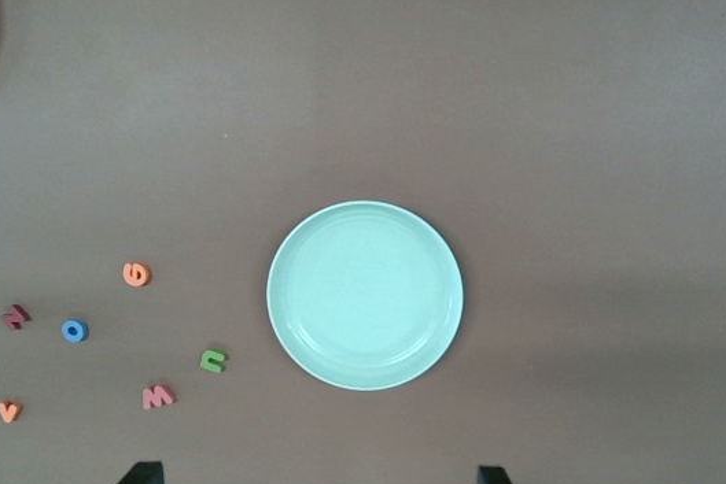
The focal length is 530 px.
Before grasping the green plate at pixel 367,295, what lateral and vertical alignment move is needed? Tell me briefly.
Adjust 0.9 inches to the right and 0.1 inches up.
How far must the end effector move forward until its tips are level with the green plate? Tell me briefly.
About 15.6 inches, forward only.
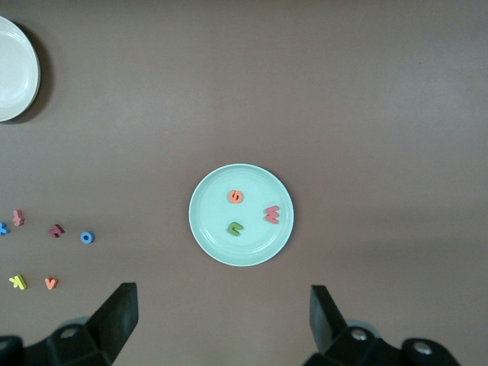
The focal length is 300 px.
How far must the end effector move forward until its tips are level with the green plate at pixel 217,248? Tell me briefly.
About 16.1 inches, forward only.
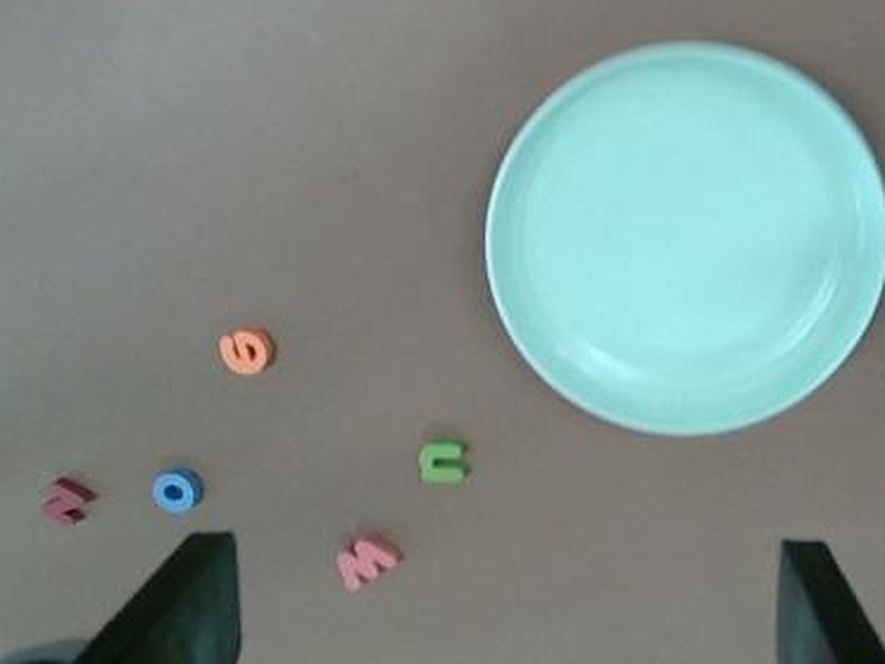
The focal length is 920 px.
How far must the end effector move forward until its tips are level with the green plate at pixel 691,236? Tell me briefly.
About 12.4 inches, forward only.
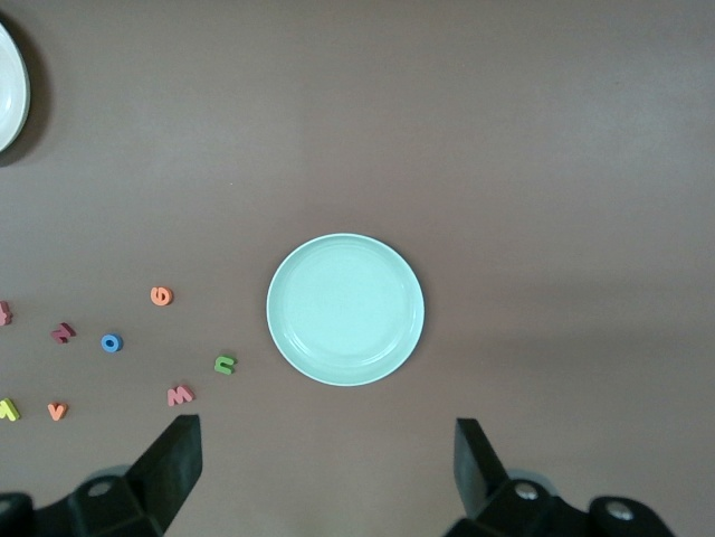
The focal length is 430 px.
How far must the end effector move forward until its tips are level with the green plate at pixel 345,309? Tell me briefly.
About 15.7 inches, forward only.
